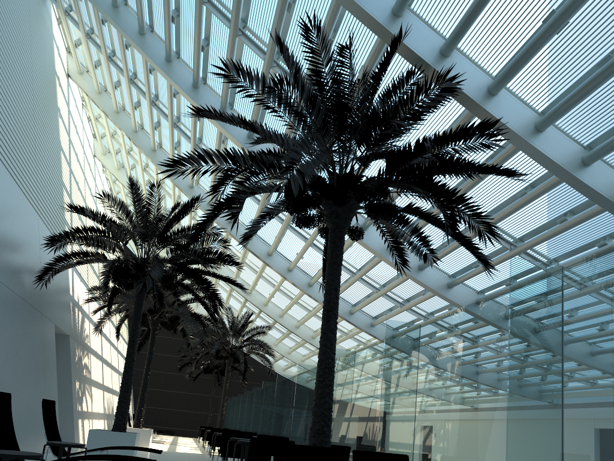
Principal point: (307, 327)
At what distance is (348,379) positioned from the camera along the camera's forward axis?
988 cm

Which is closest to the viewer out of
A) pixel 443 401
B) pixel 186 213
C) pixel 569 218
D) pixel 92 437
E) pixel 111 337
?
pixel 443 401

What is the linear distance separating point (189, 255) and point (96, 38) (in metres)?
9.89

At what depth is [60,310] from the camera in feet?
48.4

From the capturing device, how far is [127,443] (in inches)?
451

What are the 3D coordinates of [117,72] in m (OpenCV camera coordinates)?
(-6.38, -8.58, 17.57)

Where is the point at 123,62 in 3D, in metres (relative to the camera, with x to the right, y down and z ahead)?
(-5.49, -7.93, 15.61)

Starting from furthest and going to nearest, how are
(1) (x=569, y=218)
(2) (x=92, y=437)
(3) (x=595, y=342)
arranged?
(2) (x=92, y=437), (1) (x=569, y=218), (3) (x=595, y=342)

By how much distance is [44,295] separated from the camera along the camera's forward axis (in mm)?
13002

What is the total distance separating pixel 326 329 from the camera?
7507 millimetres

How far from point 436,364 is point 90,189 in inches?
806

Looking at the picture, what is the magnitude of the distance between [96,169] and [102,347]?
30.1ft

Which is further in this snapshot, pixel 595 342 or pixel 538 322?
pixel 538 322

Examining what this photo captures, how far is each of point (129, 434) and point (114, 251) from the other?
420 centimetres

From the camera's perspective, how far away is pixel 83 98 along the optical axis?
878 inches

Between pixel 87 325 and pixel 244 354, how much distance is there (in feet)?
28.0

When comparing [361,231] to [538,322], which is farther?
[361,231]

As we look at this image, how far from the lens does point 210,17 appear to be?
11.6 metres

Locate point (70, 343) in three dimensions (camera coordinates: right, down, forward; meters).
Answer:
(-7.12, 0.46, 15.73)

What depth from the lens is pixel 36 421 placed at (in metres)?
11.4

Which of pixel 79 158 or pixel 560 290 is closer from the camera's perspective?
pixel 560 290

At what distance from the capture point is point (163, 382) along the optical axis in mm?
36127

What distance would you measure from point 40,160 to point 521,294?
13500 millimetres
